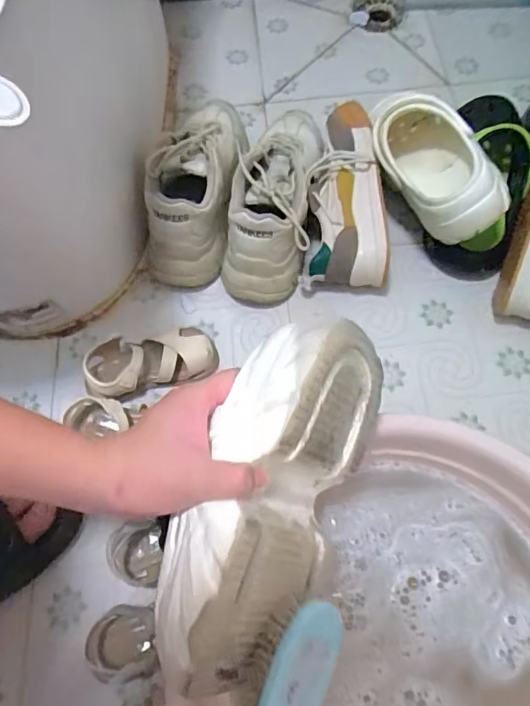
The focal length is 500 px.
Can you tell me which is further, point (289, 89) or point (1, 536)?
point (289, 89)

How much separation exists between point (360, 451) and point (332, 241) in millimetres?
303

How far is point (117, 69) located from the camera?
111.9cm

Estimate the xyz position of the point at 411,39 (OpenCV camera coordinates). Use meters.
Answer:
(0.251, -0.536, 0.850)

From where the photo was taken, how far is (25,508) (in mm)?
517

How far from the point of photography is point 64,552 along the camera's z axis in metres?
0.529

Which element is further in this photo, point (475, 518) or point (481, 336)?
point (481, 336)

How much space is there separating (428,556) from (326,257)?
34.6 centimetres

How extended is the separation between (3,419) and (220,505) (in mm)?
146

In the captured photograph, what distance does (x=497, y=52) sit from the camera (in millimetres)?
816

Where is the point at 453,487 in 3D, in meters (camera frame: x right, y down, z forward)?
(0.173, 0.124, 0.458)

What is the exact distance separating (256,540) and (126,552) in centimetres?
27.7

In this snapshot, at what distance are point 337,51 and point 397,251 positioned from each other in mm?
430

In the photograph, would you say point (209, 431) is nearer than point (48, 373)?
Yes

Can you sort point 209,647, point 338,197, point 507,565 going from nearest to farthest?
point 209,647 → point 507,565 → point 338,197

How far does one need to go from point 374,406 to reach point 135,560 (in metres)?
0.313

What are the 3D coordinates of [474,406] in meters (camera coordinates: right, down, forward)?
(0.243, 0.062, 0.577)

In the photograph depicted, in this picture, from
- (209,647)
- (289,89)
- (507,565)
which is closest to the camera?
(209,647)

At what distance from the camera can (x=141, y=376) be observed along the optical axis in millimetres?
605

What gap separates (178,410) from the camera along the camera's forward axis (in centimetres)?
34.8

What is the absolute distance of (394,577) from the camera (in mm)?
430

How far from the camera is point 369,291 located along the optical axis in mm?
645

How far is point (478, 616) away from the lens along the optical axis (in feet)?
1.362
